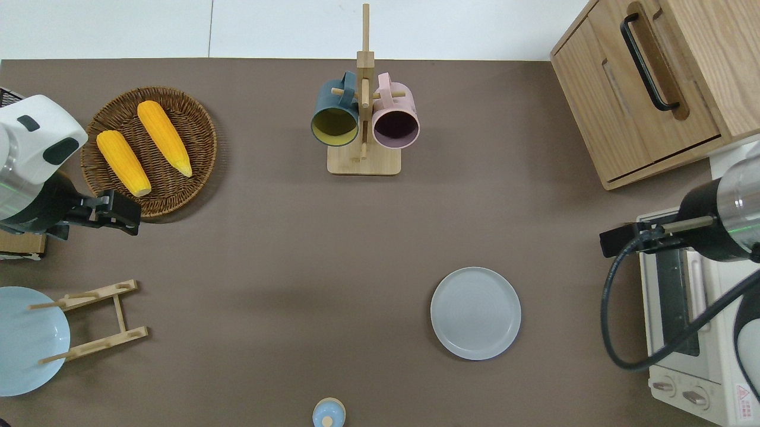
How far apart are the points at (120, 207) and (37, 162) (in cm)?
11.6
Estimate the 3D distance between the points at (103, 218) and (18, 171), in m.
0.14
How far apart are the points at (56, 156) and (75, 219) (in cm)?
10.9
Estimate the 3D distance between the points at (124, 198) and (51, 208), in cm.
7.8
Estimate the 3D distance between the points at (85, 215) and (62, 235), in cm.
10.9
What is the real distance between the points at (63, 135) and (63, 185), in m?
0.07
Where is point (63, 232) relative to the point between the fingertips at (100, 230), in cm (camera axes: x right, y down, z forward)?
-4.1, 0.1, -1.1
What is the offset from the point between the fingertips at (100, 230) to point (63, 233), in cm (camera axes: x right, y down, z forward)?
-4.1, 0.3, -1.1
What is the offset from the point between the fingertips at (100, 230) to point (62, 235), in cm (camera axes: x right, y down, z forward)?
-4.1, 0.6, -1.4
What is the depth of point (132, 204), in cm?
50.2
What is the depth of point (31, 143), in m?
0.37
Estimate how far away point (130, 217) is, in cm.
49.5
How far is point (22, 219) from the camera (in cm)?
40.3
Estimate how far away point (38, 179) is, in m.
0.38
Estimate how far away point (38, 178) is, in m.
0.38
